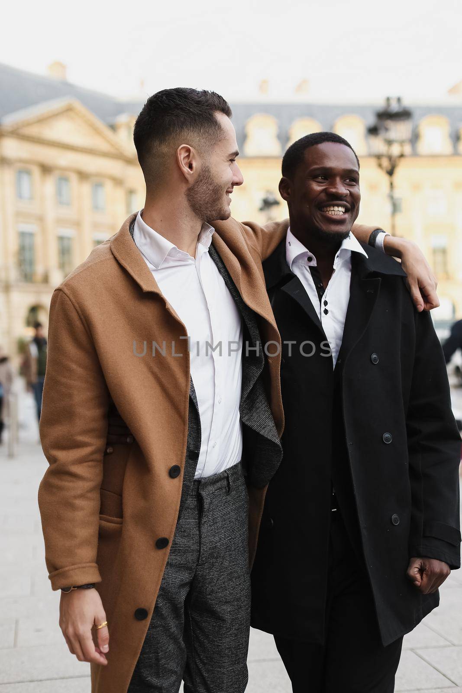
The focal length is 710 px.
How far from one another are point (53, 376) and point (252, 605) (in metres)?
1.00

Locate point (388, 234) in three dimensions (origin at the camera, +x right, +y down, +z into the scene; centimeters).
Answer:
(56, -40, 251)

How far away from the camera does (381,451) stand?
212 centimetres

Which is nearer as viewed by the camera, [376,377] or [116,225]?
[376,377]

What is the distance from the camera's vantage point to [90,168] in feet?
124

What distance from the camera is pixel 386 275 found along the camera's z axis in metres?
2.23

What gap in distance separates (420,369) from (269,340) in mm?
516

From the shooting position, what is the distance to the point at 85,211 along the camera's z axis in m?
38.0

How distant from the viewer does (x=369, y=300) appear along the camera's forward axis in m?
2.17

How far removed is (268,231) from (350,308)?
1.49ft

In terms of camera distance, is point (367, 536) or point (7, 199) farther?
point (7, 199)

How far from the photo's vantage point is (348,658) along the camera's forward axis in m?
2.10

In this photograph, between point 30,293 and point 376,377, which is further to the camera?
point 30,293

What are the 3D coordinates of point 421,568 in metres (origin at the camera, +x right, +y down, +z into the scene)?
(0.57, 0.66, 2.12)

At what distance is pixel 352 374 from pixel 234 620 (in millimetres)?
790

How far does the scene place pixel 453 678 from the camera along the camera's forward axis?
3209 mm

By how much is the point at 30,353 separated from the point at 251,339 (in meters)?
11.0

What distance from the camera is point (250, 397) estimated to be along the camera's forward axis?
210cm

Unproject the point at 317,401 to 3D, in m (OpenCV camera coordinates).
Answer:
(0.26, 0.16, 2.11)

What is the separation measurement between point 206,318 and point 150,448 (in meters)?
0.41

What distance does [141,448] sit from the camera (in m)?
1.82
